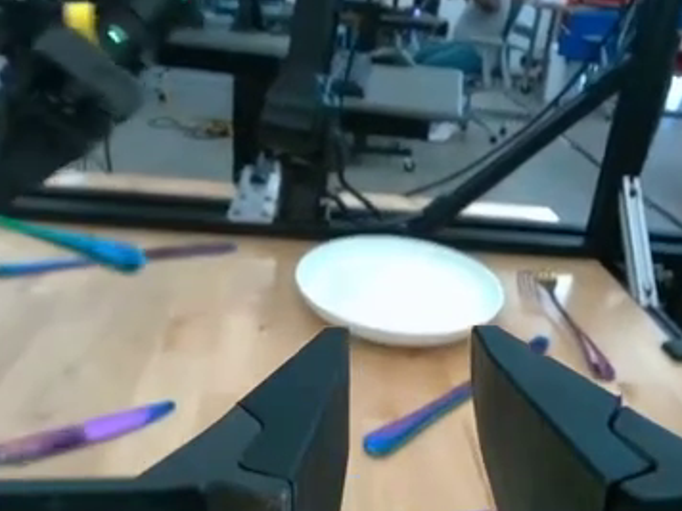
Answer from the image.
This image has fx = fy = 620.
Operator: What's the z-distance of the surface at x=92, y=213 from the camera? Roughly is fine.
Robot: 70 cm.
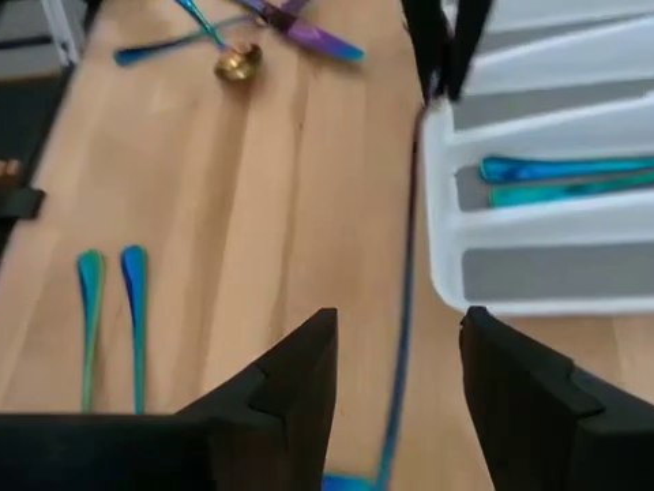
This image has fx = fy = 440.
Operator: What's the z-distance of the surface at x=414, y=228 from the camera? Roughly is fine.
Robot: 28 cm.
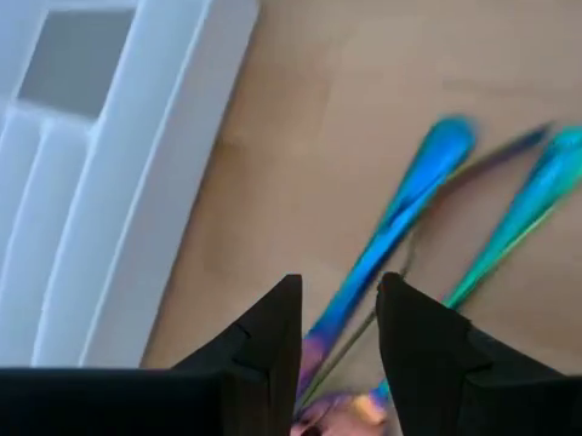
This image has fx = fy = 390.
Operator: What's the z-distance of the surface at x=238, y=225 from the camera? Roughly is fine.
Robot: 23 cm.
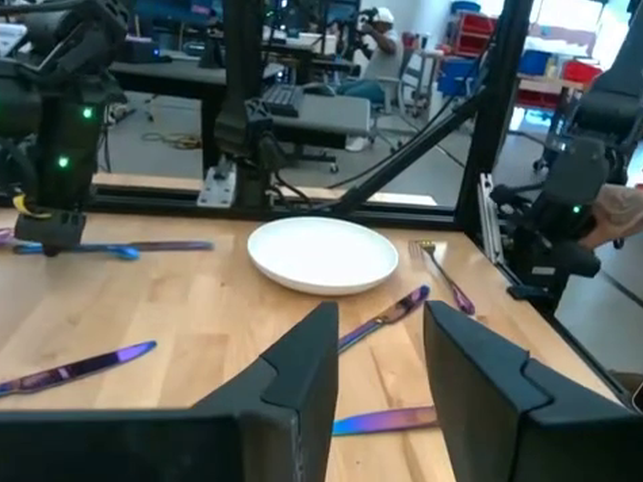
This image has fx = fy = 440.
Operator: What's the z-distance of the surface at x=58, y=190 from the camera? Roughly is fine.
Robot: 47 cm.
